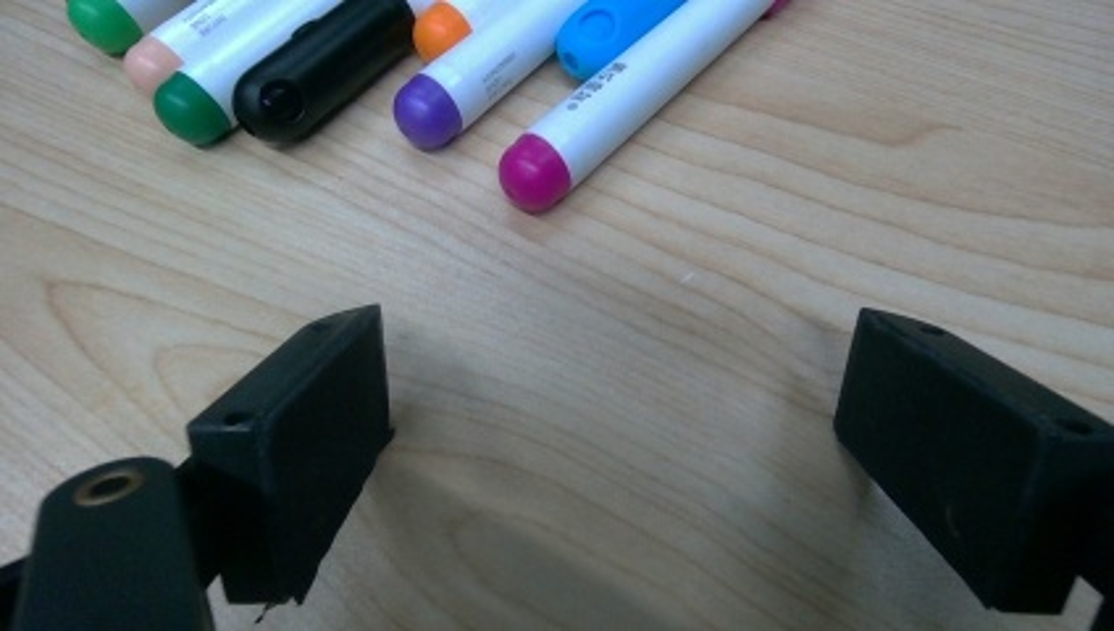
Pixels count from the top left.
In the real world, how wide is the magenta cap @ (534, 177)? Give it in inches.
~0.6 inches

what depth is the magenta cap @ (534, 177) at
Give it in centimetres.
~11.4 centimetres

